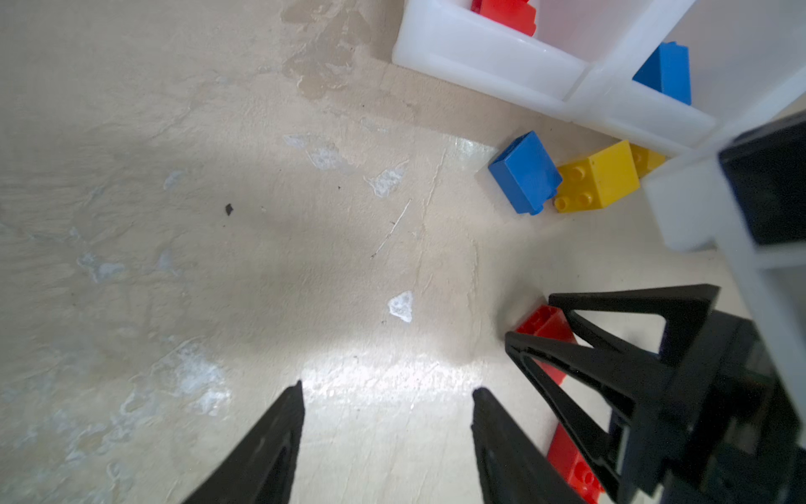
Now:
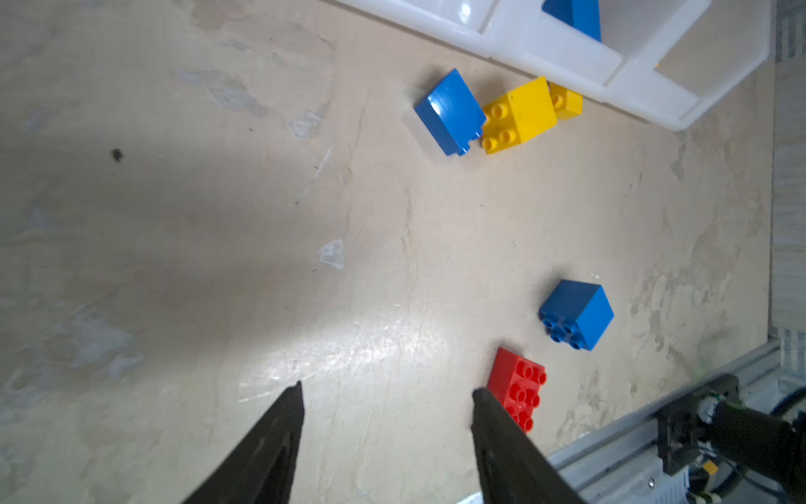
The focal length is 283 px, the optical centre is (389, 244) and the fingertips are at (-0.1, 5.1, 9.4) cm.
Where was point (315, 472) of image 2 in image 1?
out of view
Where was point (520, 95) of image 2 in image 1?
[602, 160]
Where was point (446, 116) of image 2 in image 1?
[521, 176]
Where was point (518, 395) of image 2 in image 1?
[584, 476]
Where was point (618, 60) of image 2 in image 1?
[711, 124]
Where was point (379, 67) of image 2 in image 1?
[457, 129]
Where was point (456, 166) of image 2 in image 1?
[526, 224]
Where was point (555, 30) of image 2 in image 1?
[643, 97]
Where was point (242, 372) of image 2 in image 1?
[310, 417]
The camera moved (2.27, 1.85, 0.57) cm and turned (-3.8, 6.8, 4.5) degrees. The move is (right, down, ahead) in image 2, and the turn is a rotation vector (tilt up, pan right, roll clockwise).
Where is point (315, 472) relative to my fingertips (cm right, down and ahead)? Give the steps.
Match in image 1: out of view, so can't triangulate
Depth by eye ≈ 16.5 cm
Right of the camera ≈ -4.3 cm
Down from the camera ≈ 12.5 cm
Offset = (right, down, depth) − fingertips = (-4.3, 12.5, 16.5) − (-0.1, 5.1, 9.4) = (-4.2, 7.4, 7.1) cm
Is that point where the fingertips would close? no
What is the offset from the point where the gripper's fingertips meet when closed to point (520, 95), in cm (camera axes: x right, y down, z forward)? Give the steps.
Match in image 1: (602, 160)
Lens distortion: small, but non-square pixels can throw off triangulation
Depth by eye ≈ 18.3 cm
Right of the camera ≈ 8.5 cm
Down from the camera ≈ -9.0 cm
Offset = (right, down, depth) − fingertips = (8.5, -9.0, 18.3) − (-0.1, 5.1, 9.4) = (8.6, -14.1, 8.9) cm
Is that point where the fingertips would close? no
